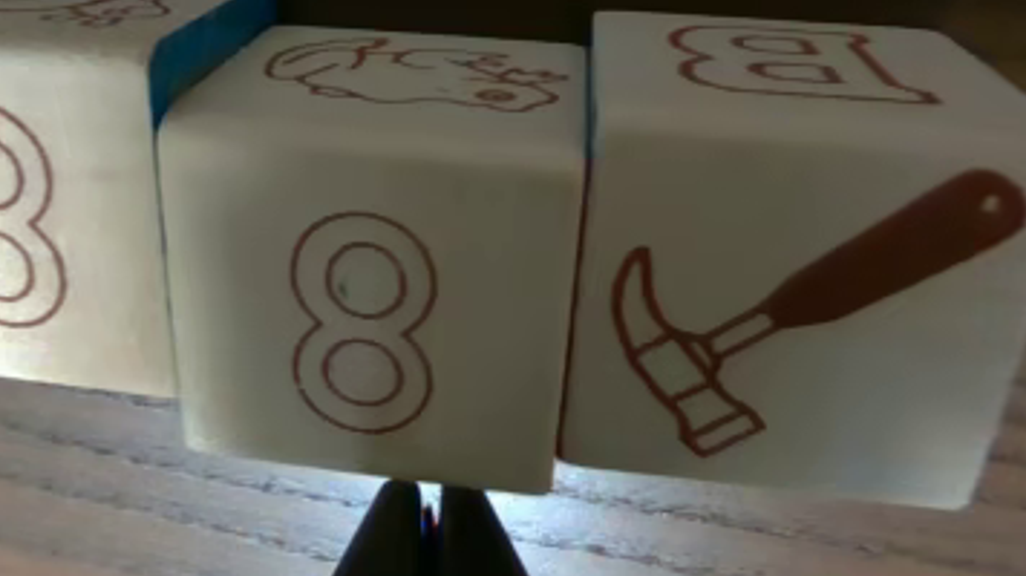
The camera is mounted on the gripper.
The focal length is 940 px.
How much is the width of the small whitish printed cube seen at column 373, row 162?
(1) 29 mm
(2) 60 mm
(1) 29 mm
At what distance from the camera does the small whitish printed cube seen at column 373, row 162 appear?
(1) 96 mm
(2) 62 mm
(2) 62 mm
